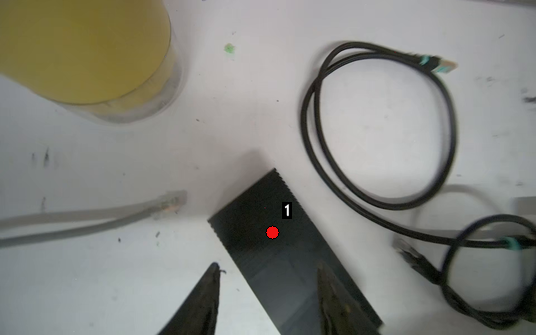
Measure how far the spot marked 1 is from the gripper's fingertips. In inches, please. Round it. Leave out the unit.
2

